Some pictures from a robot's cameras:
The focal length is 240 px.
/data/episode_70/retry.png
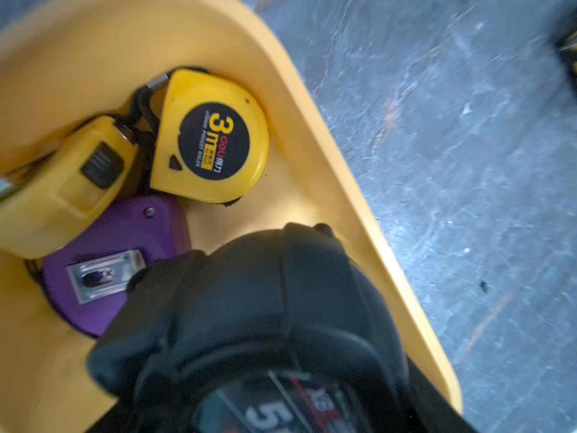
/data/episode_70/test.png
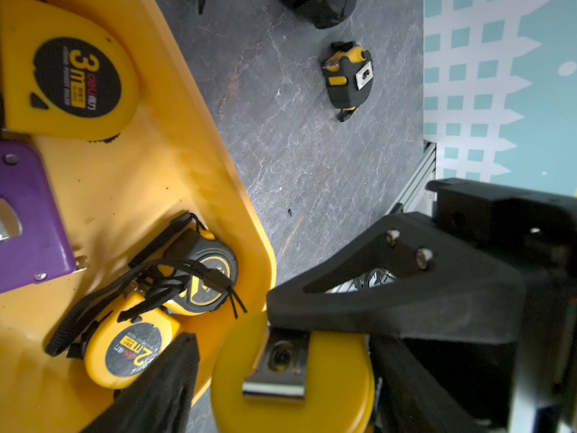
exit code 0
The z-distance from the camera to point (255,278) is 22.2 centimetres.
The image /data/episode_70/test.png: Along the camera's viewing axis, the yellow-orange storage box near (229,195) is 18.0 centimetres out.
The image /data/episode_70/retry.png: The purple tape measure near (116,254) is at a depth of 11.3 centimetres.
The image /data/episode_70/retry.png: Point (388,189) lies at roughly 16.9 centimetres from the camera.
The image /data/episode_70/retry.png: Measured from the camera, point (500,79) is 16.9 centimetres away.
